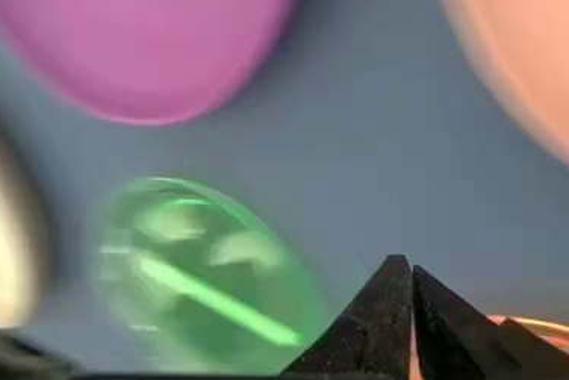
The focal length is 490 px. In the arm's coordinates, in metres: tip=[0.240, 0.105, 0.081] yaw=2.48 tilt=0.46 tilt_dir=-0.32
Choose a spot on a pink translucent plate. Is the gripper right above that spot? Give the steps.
Pink translucent plate: pixel (138, 2)
Spot straight below the gripper: (484, 136)
Gap right in the picture: about -0.154 m
Gap up in the picture: about 0.037 m
Picture right, in the arm's axes = (cos(yaw), sin(yaw)) = (cos(2.48), sin(2.48)) = (-0.789, 0.614)
Picture up, in the arm's axes = (-sin(yaw), cos(yaw)) = (-0.614, -0.789)
Move = gap right * picture right + gap up * picture up = -0.154 * (-0.789, 0.614) + 0.037 * (-0.614, -0.789) = (0.099, -0.124) m
Target = tip + move = (0.240, 0.105) + (0.099, -0.124) = (0.339, -0.019) m
Distance to move = sqrt(0.099^2 + (-0.124)^2) = 0.159 m
Lined up (within 0.02 m)? 0.159 >= 0.02, so no
